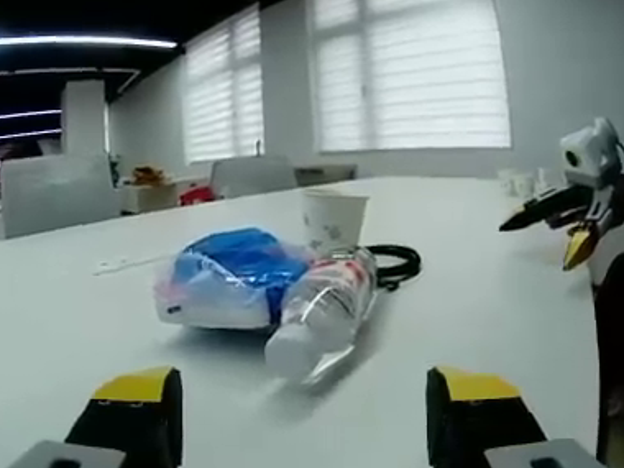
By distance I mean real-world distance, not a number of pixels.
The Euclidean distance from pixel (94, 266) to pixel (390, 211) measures sixty-six centimetres.
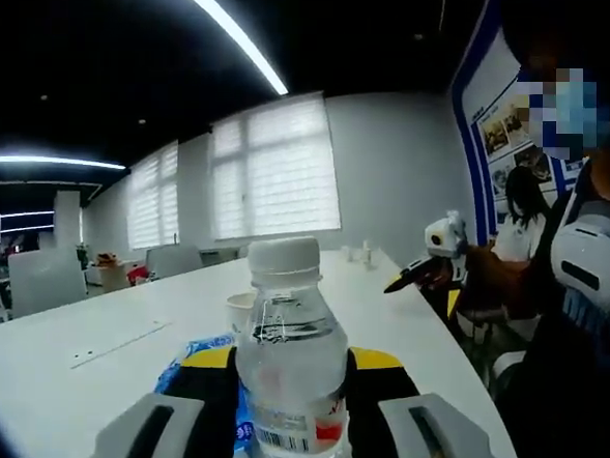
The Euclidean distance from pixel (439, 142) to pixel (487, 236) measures one hundred seventeen centimetres.
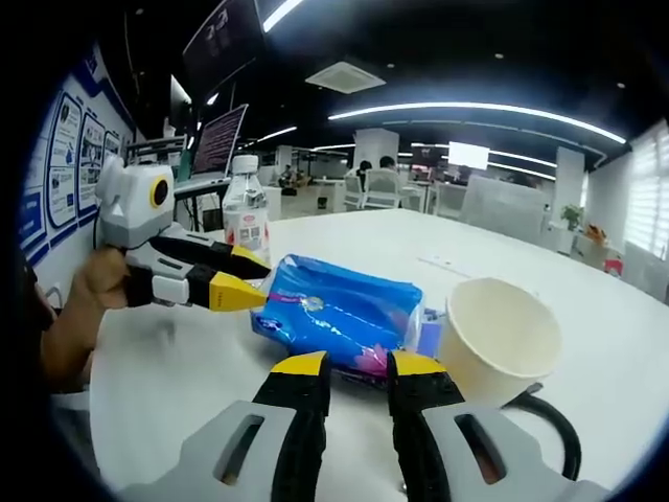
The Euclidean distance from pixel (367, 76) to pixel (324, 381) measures three hundred thirty-nine centimetres.
